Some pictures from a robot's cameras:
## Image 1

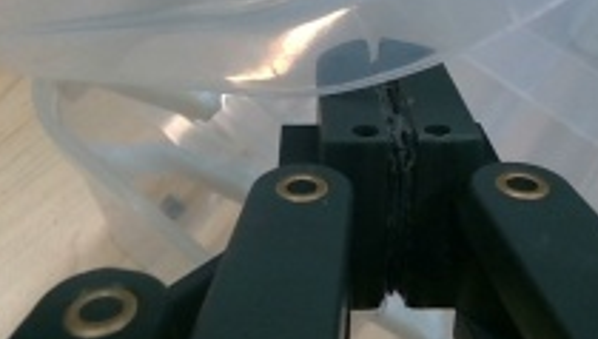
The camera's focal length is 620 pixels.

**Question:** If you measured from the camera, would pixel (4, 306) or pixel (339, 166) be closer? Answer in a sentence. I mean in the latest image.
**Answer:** Pixel (339, 166) is closer.

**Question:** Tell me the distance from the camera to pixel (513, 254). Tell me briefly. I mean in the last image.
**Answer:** About 6.6 centimeters from the camera.

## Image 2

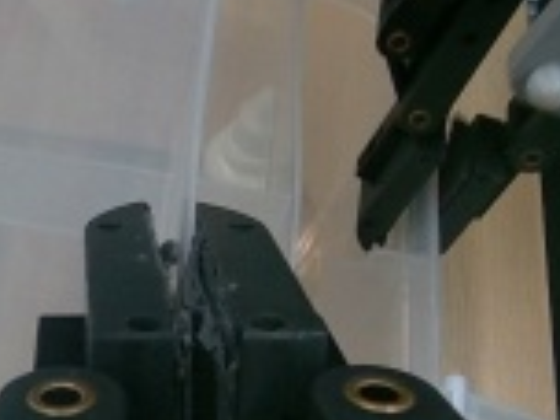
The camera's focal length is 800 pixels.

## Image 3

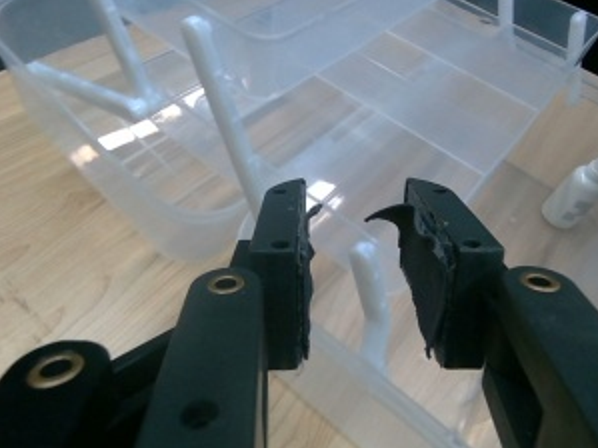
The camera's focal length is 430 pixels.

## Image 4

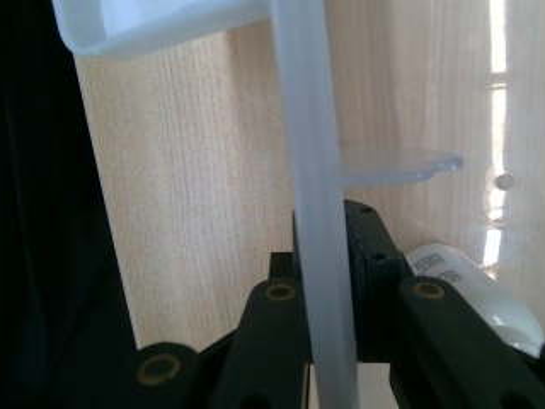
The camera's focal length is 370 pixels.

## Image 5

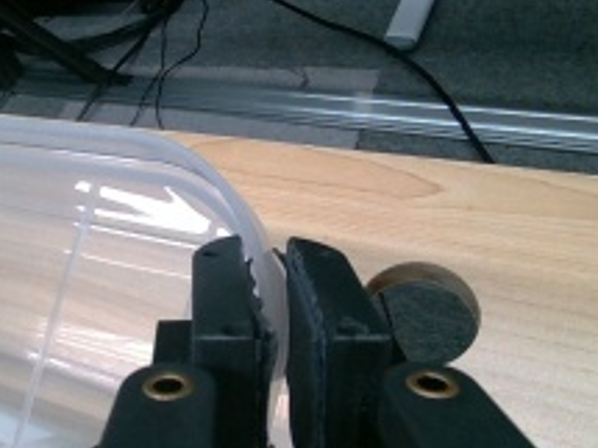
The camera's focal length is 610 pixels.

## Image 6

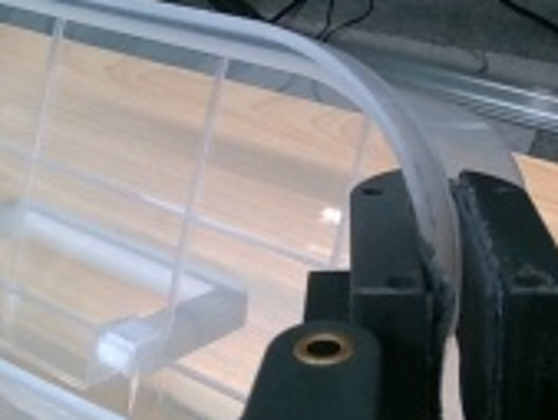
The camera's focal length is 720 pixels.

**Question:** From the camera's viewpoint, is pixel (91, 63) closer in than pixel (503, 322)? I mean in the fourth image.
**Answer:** Nope.

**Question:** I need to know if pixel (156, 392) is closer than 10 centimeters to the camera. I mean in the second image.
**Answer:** Yep.

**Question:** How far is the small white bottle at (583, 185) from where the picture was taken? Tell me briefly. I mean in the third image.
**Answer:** 33.1 centimeters, roughly.

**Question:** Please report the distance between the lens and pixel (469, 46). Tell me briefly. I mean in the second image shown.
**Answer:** Roughly 18.1 centimeters.

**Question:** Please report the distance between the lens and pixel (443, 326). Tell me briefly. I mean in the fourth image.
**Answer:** Roughly 5.8 centimeters.

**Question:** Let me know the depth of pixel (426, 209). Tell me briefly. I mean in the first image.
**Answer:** About 8.7 centimeters from the camera.

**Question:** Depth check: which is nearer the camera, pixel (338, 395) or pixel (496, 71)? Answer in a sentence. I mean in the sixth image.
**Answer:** Pixel (338, 395) is the nearer one.

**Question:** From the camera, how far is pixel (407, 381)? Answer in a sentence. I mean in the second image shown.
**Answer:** Pixel (407, 381) sits about 8.3 centimeters away.

